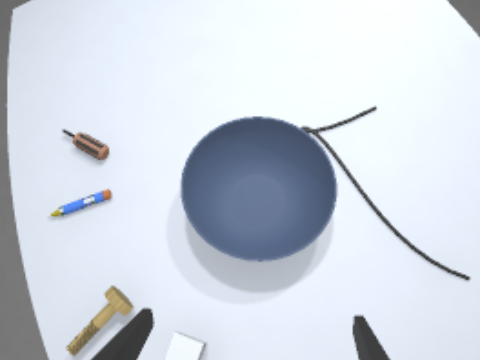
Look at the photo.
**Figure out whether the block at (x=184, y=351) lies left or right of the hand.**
left

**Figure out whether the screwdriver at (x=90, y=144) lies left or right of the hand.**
left

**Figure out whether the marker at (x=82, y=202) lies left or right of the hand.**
left

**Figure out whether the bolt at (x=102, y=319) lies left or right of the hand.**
left

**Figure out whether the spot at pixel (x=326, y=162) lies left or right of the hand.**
right

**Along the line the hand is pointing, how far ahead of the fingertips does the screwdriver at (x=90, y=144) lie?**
about 12.2 inches

